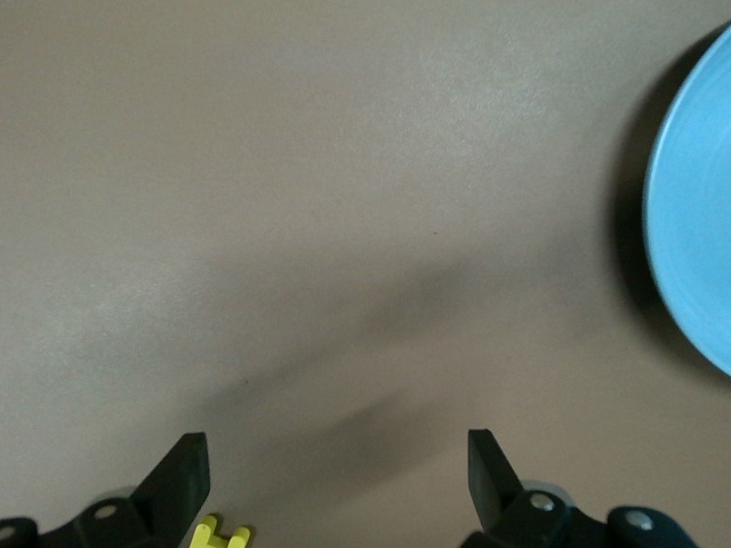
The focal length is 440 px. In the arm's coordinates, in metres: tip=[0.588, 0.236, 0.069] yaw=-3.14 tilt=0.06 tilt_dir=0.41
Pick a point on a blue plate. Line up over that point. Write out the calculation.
Blue plate: pixel (689, 174)
Spot straight below the gripper: (354, 368)
Gap right in the picture ≈ 0.163 m
Gap up in the picture ≈ 0.100 m
Picture right, in the arm's axes = (cos(yaw), sin(yaw)) = (cos(-3.14), sin(-3.14)) = (-1.000, -0.002)
Picture up, in the arm's axes = (-sin(yaw), cos(yaw)) = (0.002, -1.000)
Move = gap right * picture right + gap up * picture up = 0.163 * (-1.000, -0.002) + 0.100 * (0.002, -1.000) = (-0.163, -0.100) m
Goal = tip + move = (0.588, 0.236) + (-0.163, -0.100) = (0.425, 0.136) m
Distance to move = sqrt((-0.163)^2 + (-0.100)^2) = 0.191 m
Lined up before the move (within 0.02 m)? 0.191 >= 0.02, so no
